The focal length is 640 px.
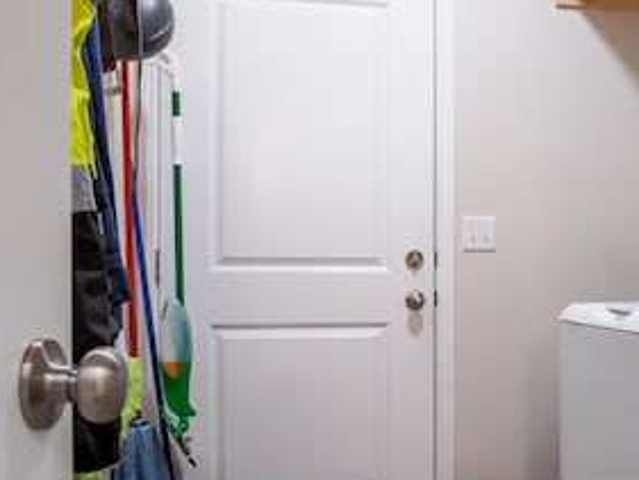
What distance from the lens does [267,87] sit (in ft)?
7.40

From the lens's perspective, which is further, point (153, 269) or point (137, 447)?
point (153, 269)

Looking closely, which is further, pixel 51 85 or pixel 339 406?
pixel 339 406

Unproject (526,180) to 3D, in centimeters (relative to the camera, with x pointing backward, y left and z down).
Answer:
(-225, -75, -21)

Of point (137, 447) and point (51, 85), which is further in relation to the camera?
point (137, 447)

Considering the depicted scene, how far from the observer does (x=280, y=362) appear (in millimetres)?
2187

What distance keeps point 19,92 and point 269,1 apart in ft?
6.20

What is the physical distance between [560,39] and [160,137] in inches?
55.6

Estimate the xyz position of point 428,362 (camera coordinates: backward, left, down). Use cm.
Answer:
(-219, -39, 43)

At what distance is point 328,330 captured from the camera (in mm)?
2204

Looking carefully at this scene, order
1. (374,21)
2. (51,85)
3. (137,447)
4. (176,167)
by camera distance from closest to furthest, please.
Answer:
(51,85)
(137,447)
(176,167)
(374,21)

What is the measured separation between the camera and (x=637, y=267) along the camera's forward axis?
2215 mm

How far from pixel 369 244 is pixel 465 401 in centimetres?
65

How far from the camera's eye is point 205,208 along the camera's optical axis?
220 centimetres

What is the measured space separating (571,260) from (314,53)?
1149 millimetres

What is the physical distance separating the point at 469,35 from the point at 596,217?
793 mm

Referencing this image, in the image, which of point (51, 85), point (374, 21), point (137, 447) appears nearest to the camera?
point (51, 85)

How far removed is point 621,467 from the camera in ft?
4.01

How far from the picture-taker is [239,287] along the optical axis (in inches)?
86.7

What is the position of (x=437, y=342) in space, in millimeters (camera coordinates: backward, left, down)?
(-2186, -419, 360)

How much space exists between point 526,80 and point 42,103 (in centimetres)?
203

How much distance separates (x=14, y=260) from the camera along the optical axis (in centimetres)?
48

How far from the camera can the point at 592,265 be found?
222cm
